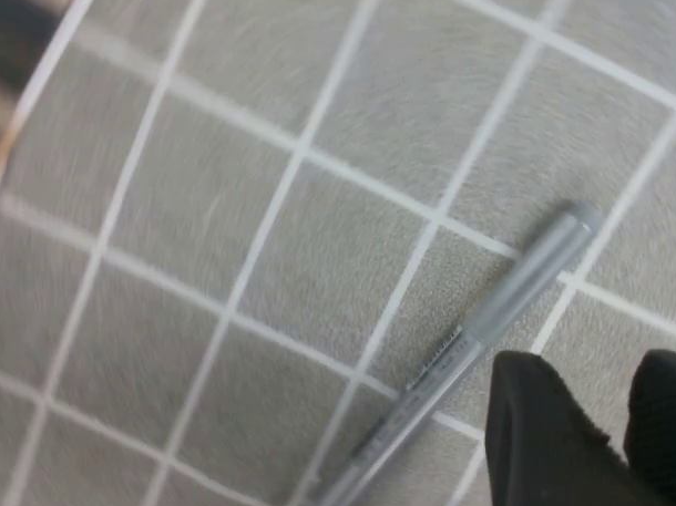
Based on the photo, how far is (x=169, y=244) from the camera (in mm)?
180

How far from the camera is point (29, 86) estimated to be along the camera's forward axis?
0.152 meters

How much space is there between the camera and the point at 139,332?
18.6 centimetres

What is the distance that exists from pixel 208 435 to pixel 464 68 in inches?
4.75

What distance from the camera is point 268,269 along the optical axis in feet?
0.585

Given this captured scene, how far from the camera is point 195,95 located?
0.172 meters

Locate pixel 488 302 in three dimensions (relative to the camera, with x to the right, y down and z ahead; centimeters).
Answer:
(3.8, 1.3, 17.2)

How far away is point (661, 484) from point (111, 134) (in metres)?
0.147

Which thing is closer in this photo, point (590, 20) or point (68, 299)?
point (590, 20)

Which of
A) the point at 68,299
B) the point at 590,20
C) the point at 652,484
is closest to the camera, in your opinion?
the point at 652,484

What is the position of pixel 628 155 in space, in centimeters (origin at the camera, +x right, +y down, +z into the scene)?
(6.9, -2.3, 16.2)

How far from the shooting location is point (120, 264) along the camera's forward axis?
0.183m

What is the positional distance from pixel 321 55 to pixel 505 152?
0.051 metres

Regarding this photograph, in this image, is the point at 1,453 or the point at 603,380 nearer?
the point at 603,380

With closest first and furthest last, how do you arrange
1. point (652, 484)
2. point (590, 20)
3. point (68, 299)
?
point (652, 484)
point (590, 20)
point (68, 299)

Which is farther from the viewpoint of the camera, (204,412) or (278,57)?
(204,412)

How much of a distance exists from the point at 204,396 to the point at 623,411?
0.382ft

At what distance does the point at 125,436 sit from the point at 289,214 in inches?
3.23

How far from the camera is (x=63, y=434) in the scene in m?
0.195

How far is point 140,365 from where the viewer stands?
0.618 ft

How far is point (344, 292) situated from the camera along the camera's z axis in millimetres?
177

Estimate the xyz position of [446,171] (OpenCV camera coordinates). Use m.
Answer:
(0.027, -0.020, 0.167)

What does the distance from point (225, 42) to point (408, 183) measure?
57 millimetres
